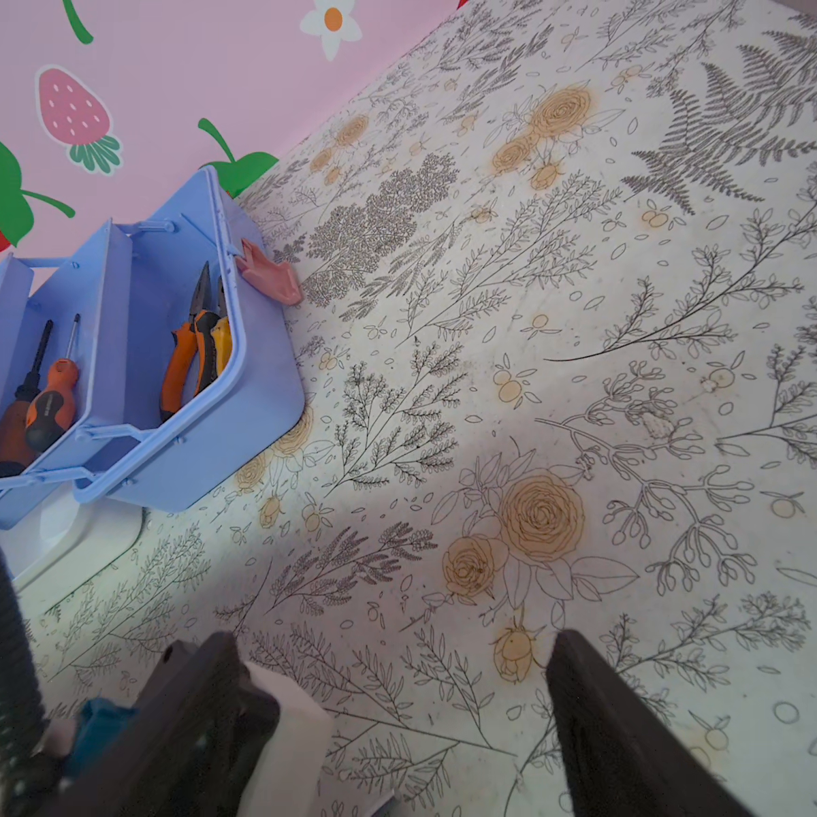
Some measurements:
the orange screwdriver at (50,418) distance along gripper axis	0.211 m
L/R offset to the orange screwdriver at (50,418)	left by 0.231 m
